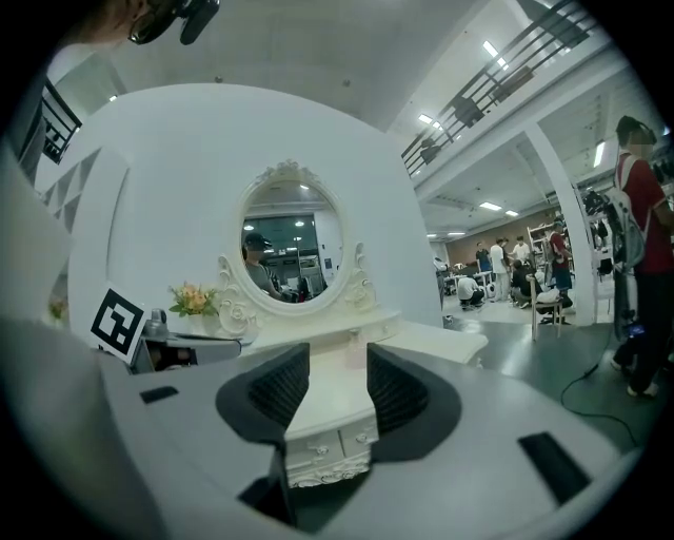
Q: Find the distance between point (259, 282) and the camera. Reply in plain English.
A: Its depth is about 61.5 centimetres.
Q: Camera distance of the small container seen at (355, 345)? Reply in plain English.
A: Maybe 41.8 centimetres.
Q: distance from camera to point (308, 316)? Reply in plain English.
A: Roughly 61.9 centimetres.
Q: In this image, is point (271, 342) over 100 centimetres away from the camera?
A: no
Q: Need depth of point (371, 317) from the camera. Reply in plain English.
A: Roughly 59.4 centimetres from the viewpoint.
